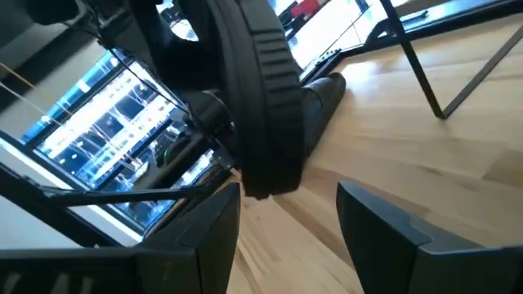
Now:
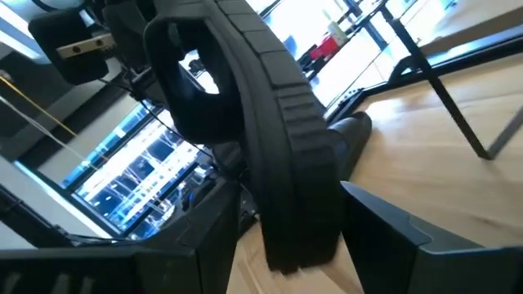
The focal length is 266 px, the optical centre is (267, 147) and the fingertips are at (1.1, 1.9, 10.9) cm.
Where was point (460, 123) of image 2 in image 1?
[424, 85]
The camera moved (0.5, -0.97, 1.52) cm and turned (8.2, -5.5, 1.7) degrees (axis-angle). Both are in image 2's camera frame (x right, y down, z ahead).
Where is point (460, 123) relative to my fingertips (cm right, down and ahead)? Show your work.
Same point in image 1: (424, 85)
Lens distortion: small
Corrected for the turn = (424, 85) rotated by (-8.2, 5.5, -1.7) degrees = (455, 116)
Parallax in y = 116 - 123 = -7 px, too small to triangulate
Depth ≈ 26.0 cm
Right of the camera ≈ 19.1 cm
Down from the camera ≈ -2.3 cm
From the fingertips = (right, down, depth) - fingertips = (19.1, -2.3, 26.0) - (1.1, 1.9, 10.9) = (18.0, -4.2, 15.1) cm
Between the fingers? no
